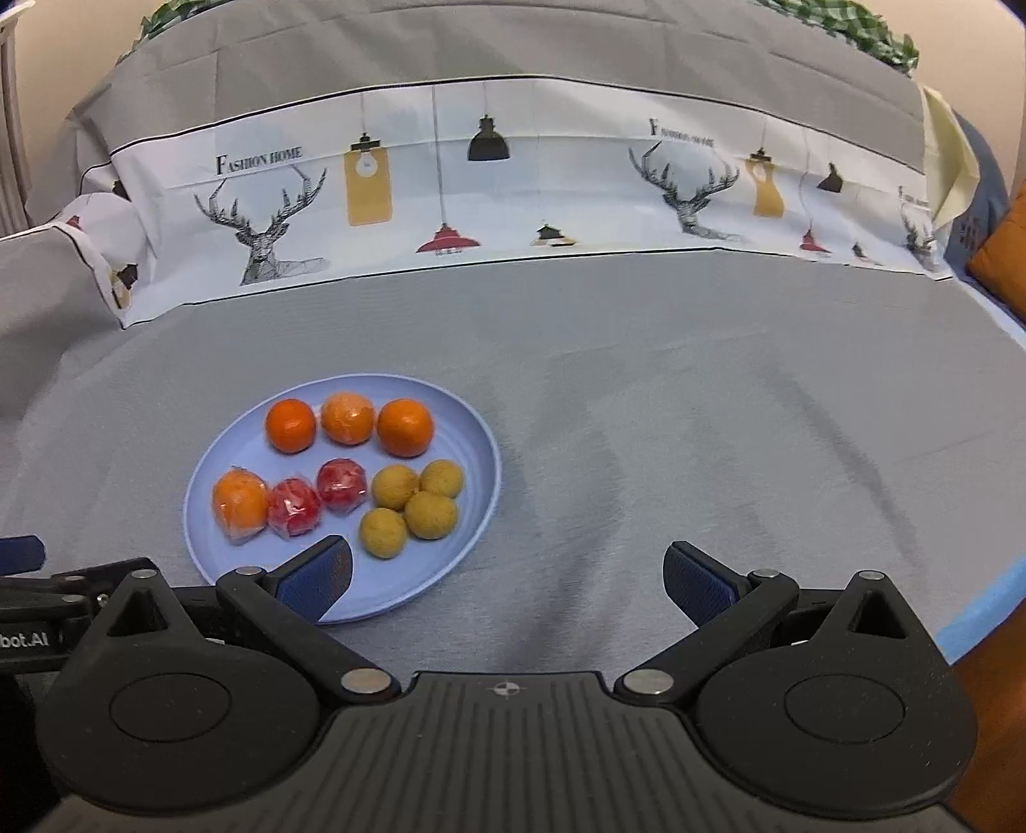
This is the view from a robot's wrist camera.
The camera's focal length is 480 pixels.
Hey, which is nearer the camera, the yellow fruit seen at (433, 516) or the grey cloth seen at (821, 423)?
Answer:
The yellow fruit.
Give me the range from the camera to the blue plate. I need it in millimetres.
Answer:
About 235 mm.
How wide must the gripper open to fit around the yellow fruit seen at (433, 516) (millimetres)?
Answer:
About 28 mm.
